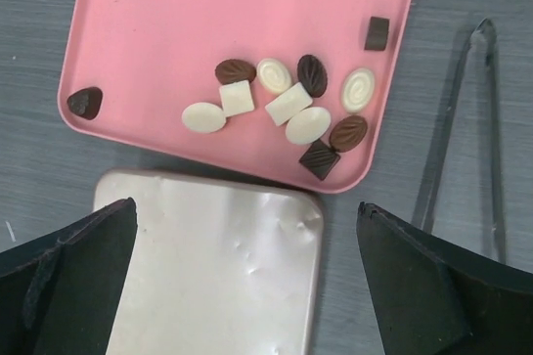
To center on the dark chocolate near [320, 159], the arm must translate right.
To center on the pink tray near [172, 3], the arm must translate left.
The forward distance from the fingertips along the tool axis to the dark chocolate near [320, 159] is 12.4 cm.
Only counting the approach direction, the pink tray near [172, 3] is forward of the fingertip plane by 26.7 cm.
